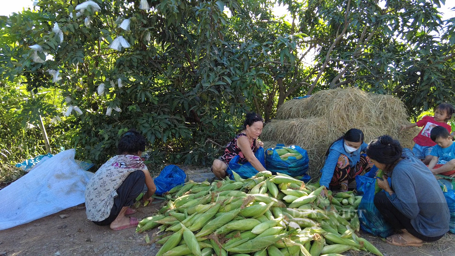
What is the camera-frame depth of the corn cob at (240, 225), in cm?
207.2
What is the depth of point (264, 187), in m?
2.58
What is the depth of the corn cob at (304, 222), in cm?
222.3
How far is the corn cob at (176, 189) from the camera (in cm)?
325.0
